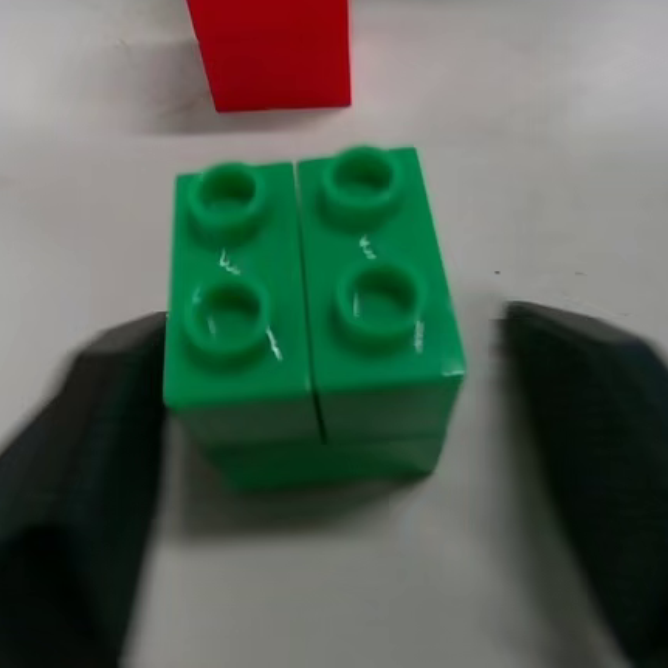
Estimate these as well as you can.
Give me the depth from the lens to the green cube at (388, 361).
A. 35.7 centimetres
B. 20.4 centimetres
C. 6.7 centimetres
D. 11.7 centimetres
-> C
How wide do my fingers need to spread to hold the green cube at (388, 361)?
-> 1.7 centimetres
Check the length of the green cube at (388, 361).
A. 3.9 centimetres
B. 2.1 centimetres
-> A
